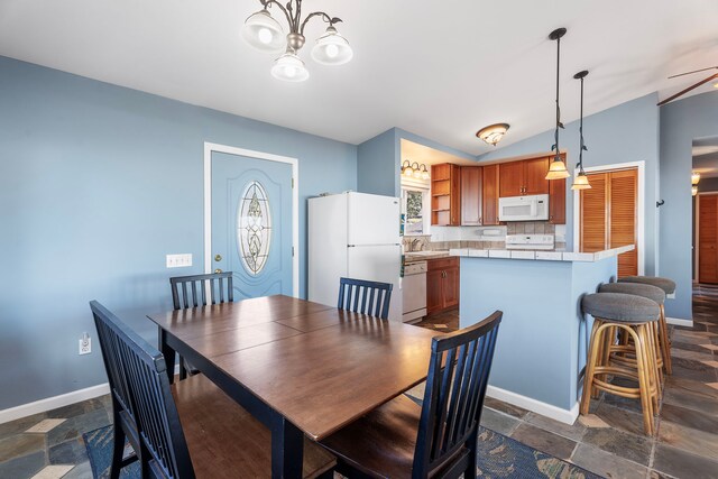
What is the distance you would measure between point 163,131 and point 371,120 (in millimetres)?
1967

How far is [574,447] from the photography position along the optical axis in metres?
1.83

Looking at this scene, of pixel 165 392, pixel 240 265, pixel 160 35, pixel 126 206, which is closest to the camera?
pixel 165 392

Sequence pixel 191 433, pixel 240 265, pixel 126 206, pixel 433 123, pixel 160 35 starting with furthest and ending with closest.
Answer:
pixel 433 123
pixel 240 265
pixel 126 206
pixel 160 35
pixel 191 433

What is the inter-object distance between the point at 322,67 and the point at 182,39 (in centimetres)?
97

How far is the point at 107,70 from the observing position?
89.5 inches

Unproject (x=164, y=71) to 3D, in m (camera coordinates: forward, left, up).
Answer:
(2.37, 1.40, 1.21)

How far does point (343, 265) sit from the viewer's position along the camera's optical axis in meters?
3.29

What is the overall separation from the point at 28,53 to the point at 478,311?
11.3 feet

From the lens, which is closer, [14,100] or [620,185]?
[14,100]

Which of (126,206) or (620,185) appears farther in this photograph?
(620,185)

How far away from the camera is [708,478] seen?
1.58 m

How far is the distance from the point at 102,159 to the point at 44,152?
0.31 meters

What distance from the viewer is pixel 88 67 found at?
87.9 inches

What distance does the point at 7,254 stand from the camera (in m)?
2.06

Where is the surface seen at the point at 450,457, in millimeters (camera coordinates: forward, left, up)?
(1099, -306, -729)

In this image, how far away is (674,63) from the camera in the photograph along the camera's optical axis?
328 cm

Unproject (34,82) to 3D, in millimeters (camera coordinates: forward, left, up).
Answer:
(2146, 2124, 1027)

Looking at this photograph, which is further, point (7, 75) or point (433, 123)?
point (433, 123)

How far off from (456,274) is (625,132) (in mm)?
2742

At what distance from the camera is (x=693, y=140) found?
417cm

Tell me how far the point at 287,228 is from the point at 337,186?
0.85 meters

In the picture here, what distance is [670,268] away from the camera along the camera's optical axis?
4184 mm
